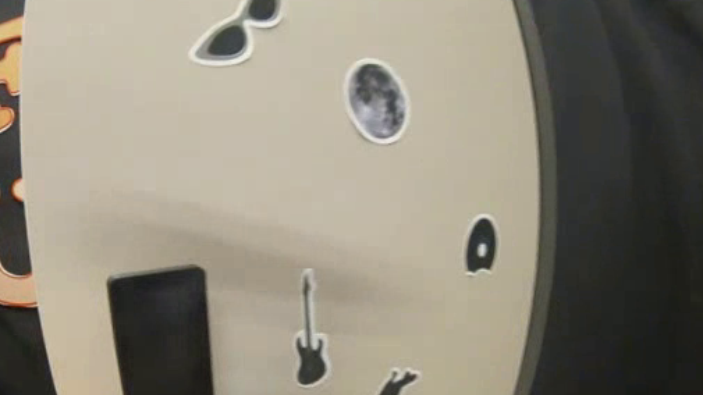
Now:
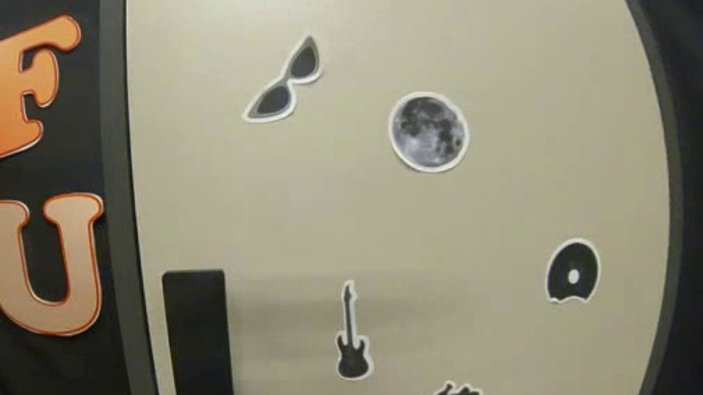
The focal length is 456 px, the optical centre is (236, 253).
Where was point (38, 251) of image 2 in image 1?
[6, 228]
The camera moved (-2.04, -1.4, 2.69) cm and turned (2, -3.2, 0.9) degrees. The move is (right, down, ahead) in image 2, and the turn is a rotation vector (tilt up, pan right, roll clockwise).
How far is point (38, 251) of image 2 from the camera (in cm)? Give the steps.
In image 1: (6, 228)
Lens distortion: too large to triangulate
Depth ≈ 74.9 cm
